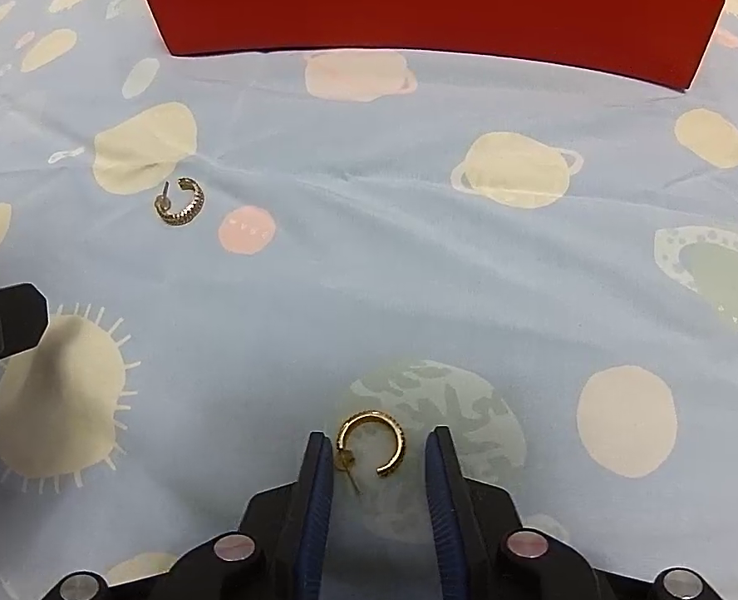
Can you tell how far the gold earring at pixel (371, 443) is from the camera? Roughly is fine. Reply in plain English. The depth is 13 cm.
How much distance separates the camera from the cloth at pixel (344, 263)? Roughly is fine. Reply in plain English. Looks like 15 cm.
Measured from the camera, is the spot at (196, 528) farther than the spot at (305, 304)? no
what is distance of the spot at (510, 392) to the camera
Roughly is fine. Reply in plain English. 13 cm.
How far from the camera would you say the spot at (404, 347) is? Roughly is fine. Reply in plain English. Depth: 14 cm.
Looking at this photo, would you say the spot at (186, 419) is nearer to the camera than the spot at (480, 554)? no
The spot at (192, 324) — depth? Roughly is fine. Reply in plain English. That's 15 cm.
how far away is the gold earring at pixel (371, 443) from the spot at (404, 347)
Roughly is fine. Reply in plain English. They're about 3 cm apart.
